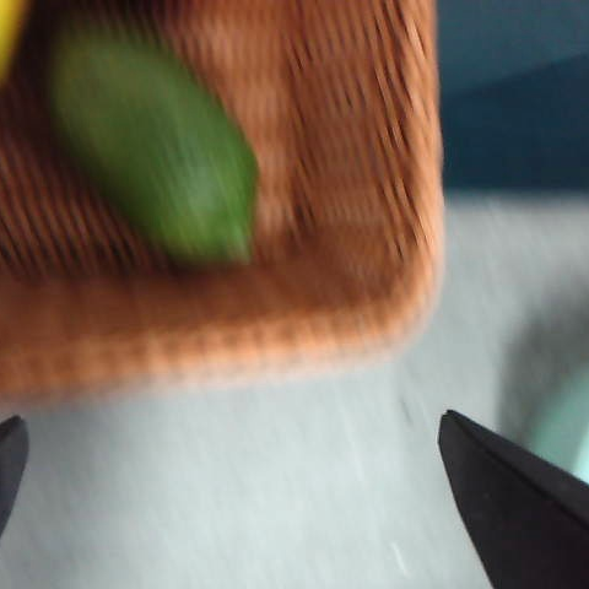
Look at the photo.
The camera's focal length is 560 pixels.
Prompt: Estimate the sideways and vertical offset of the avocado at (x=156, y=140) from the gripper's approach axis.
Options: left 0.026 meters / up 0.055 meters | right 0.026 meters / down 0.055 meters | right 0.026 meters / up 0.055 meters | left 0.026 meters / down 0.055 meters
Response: left 0.026 meters / up 0.055 meters

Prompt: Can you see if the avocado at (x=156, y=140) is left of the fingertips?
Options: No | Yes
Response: Yes

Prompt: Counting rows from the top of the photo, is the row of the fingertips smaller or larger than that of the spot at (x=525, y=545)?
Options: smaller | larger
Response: smaller

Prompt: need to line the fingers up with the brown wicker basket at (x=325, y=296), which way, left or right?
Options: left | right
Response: right

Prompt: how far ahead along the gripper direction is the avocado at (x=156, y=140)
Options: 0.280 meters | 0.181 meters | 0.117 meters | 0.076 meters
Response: 0.076 meters

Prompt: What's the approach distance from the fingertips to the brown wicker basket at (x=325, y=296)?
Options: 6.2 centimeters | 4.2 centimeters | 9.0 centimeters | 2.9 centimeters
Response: 9.0 centimeters

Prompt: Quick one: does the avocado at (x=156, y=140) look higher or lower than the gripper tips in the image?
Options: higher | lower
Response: higher

